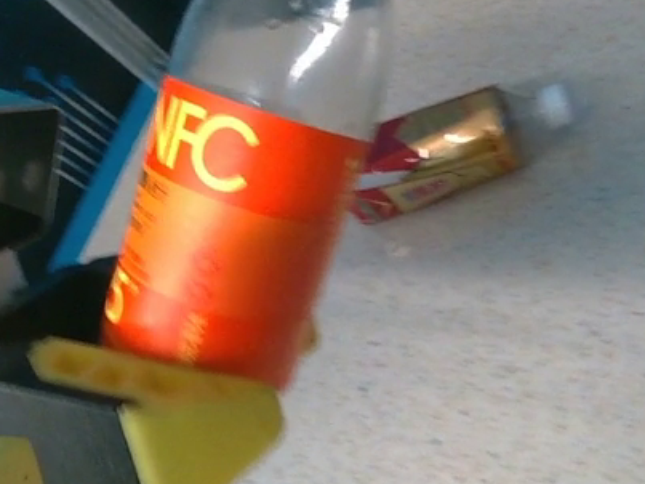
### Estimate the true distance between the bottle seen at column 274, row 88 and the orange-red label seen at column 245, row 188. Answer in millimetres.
Taking depth into account, the bottle seen at column 274, row 88 and the orange-red label seen at column 245, row 188 are 25 millimetres apart.

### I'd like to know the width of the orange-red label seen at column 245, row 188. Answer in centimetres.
The orange-red label seen at column 245, row 188 has a width of 5.3 centimetres.

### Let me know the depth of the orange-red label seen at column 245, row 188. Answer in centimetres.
In camera coordinates, the orange-red label seen at column 245, row 188 has a depth of 15.1 centimetres.

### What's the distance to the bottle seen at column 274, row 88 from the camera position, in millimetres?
Measured from the camera, the bottle seen at column 274, row 88 is 150 millimetres away.

